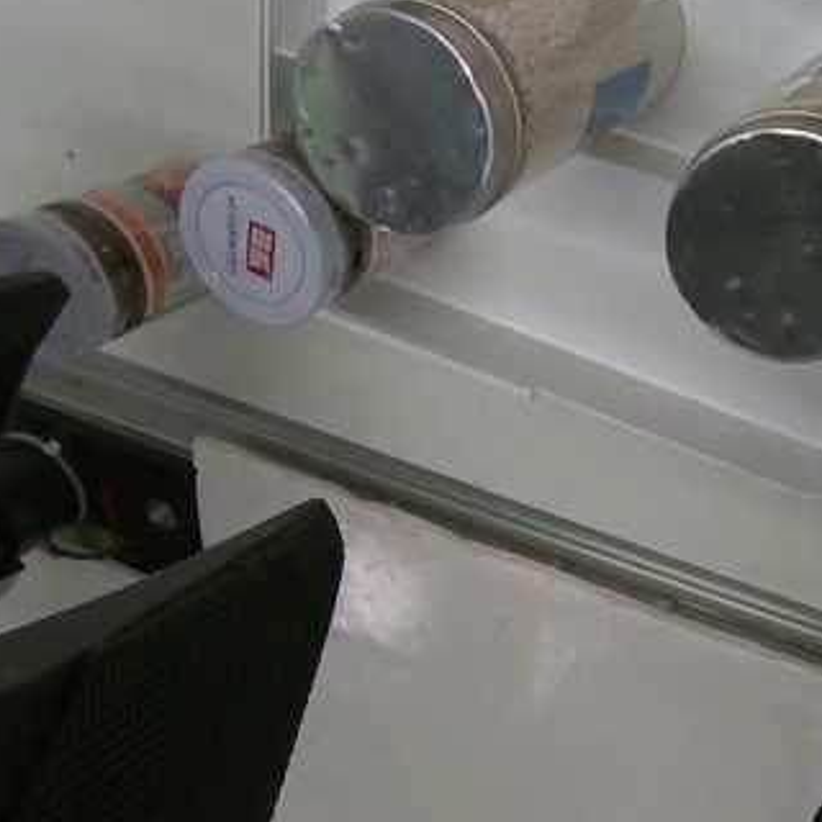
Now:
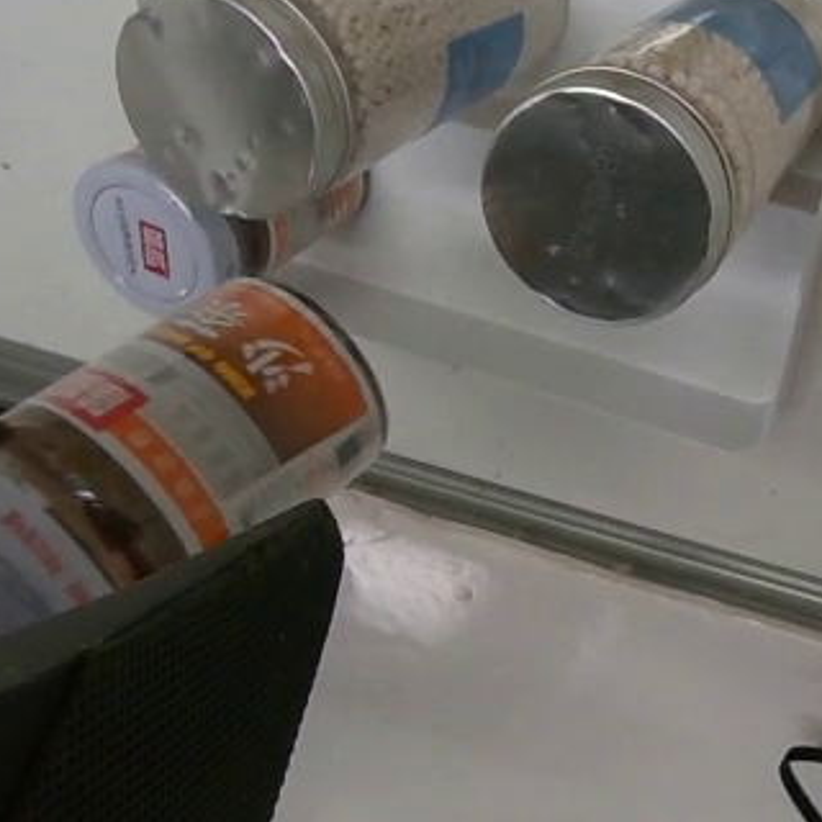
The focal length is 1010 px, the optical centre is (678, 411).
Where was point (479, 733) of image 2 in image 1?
[489, 765]
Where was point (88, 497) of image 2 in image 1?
moved
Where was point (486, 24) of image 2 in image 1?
[625, 67]
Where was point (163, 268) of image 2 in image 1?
[265, 270]
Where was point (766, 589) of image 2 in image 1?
[811, 636]
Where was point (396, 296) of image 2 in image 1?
[470, 318]
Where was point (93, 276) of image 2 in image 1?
hidden
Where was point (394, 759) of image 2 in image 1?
[393, 787]
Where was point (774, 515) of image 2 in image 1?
out of view
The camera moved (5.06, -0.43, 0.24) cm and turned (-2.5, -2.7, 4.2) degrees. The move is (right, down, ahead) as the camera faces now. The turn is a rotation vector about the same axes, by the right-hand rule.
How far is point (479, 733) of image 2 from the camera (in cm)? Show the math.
In image 1: (489, 765)
Lens distortion: small
With the camera's turn undone = (489, 765) rotated by (2.5, 2.7, -4.2) degrees = (564, 725)
Parallax in x = 564 - 479 = 85 px
Pixels from centre = 564 - 678 = -114 px
Depth = (focal length × move right - pixels from centre × move ahead) / parallax = (1010 × 5.06 - (-114) × 0.24) / 85 = (5110.6 - (-27.36)) / 85 = 5137.96 / 85 = 60.4 cm
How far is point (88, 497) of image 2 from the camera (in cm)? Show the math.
In image 1: it moved, so can't triangulate
Depth by eye ≈ 20.7 cm
